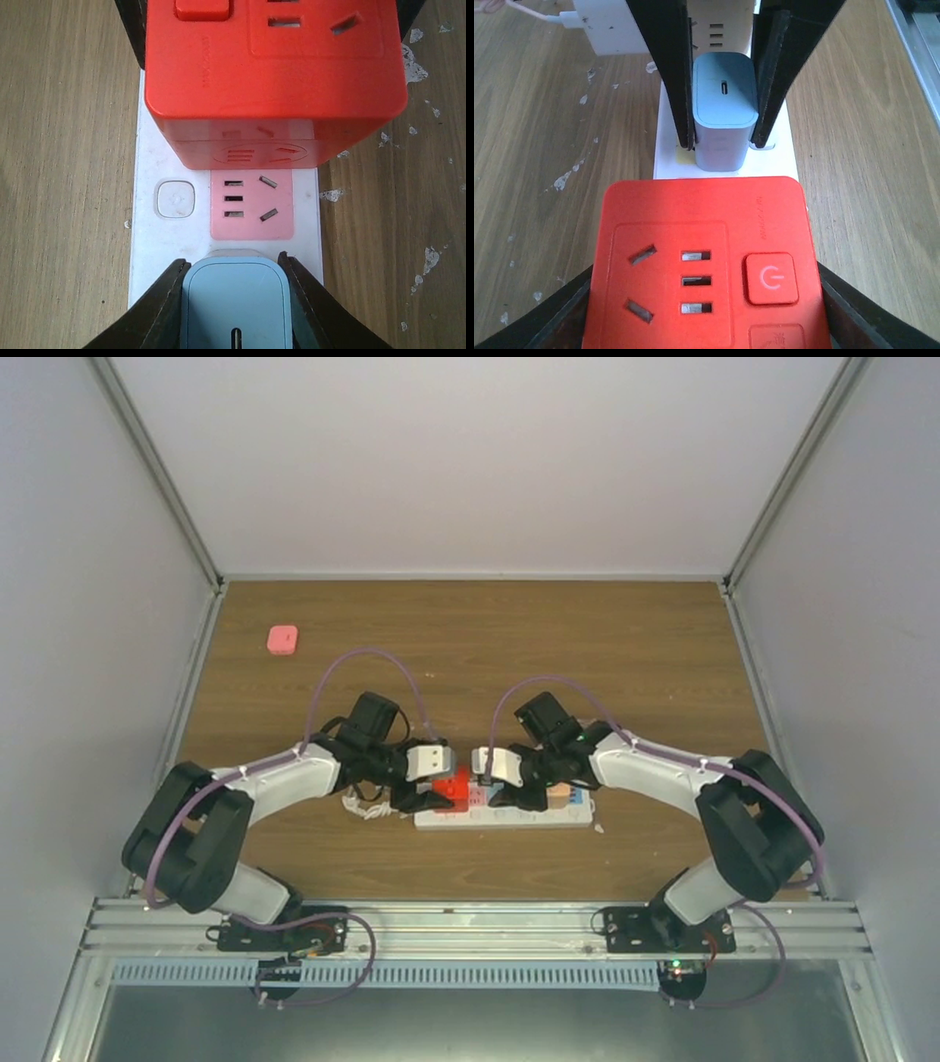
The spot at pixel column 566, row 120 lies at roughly 20.2 cm from the camera.
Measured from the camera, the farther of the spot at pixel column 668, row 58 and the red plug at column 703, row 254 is the spot at pixel column 668, row 58.
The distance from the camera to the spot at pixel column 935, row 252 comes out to 16.5 cm.
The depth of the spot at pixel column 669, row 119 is 16.7 cm.
